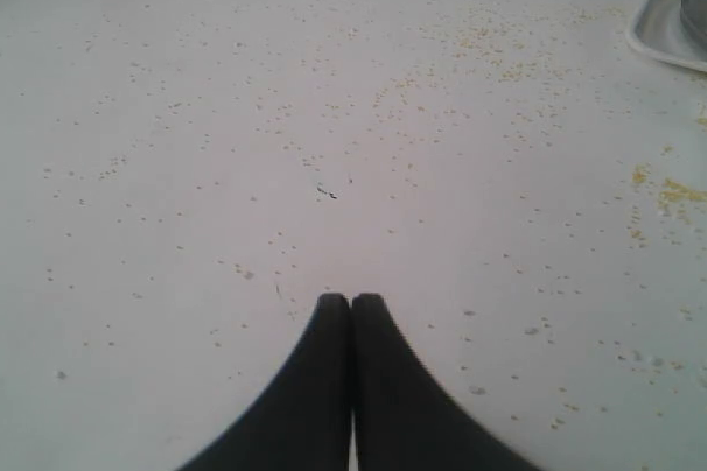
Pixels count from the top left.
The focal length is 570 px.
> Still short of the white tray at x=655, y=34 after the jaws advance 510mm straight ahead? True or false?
False
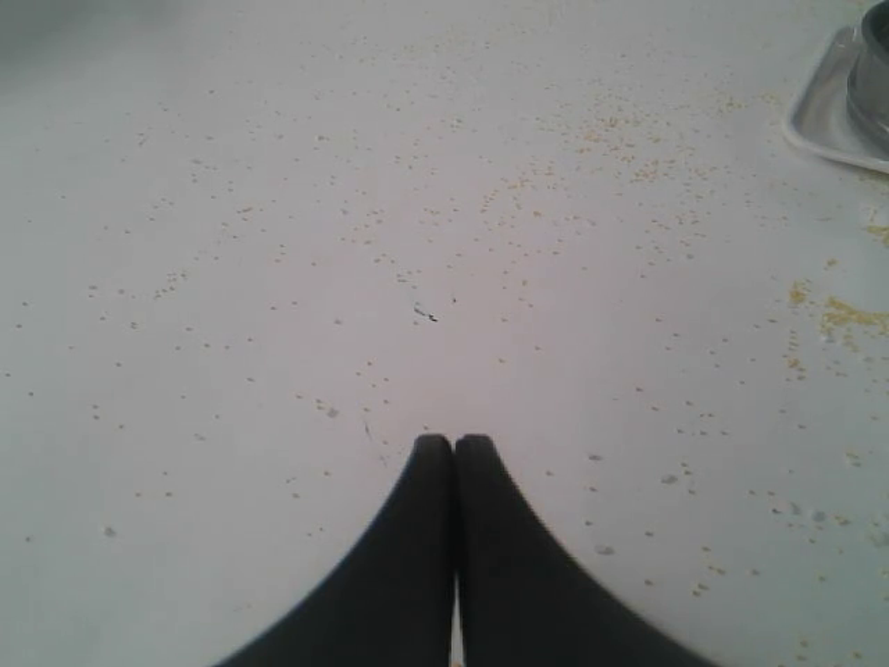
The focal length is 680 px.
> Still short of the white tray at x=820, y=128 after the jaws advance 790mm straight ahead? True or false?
False
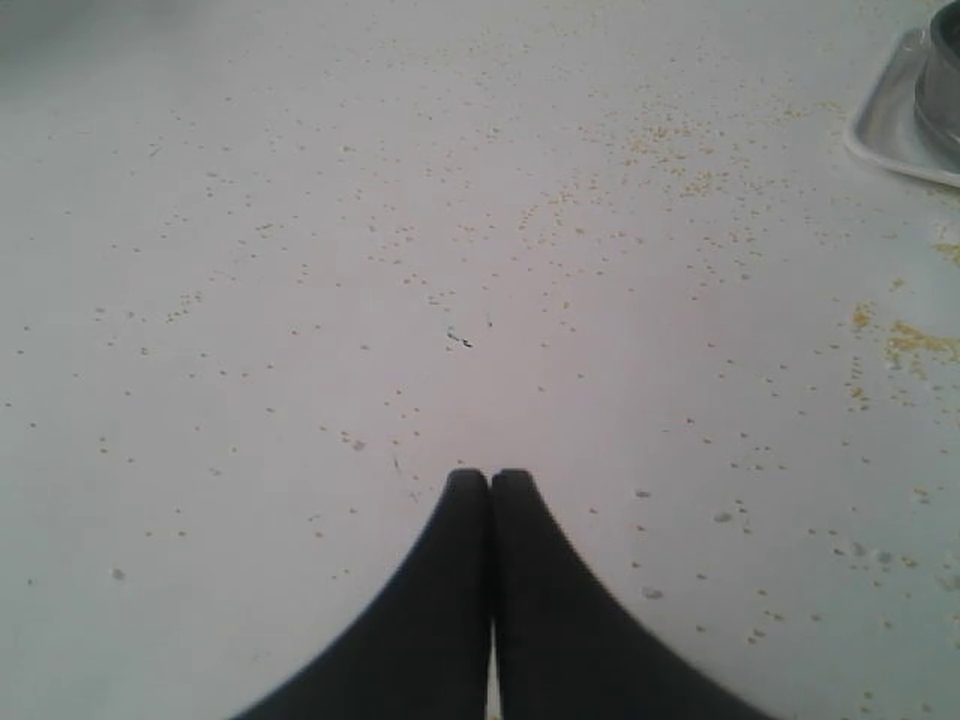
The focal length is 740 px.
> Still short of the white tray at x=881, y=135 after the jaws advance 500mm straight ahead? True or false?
False
